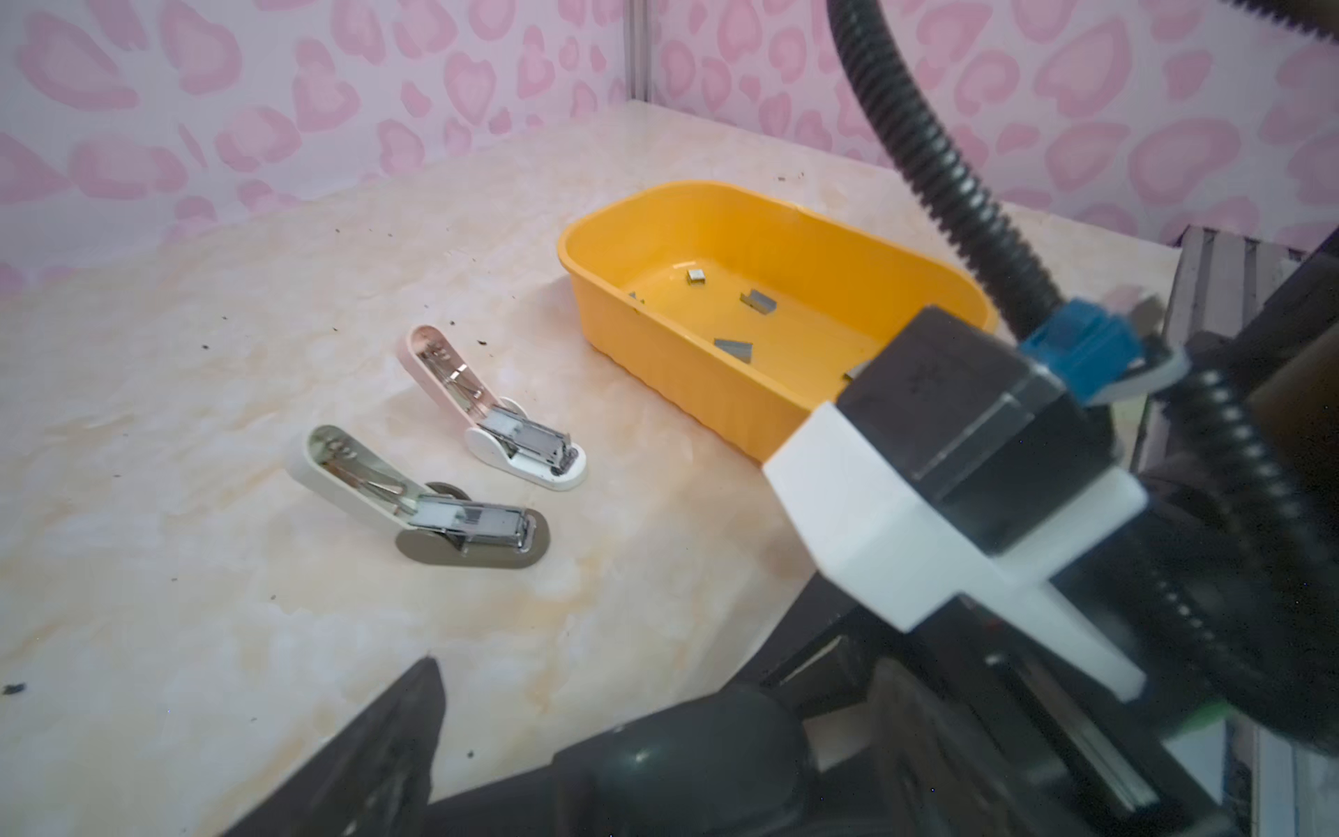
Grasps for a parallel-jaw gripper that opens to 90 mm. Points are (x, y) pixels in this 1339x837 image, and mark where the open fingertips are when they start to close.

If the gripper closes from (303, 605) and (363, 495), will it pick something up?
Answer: No

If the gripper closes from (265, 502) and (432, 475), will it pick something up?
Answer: Yes

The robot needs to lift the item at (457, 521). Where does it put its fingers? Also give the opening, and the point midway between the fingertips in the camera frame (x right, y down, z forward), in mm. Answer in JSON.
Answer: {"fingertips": [[356, 541], [378, 439]], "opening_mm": 52, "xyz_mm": [-124, 28, 205]}

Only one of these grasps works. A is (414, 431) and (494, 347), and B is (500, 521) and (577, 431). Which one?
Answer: A

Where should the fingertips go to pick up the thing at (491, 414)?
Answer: [[478, 465], [531, 401]]

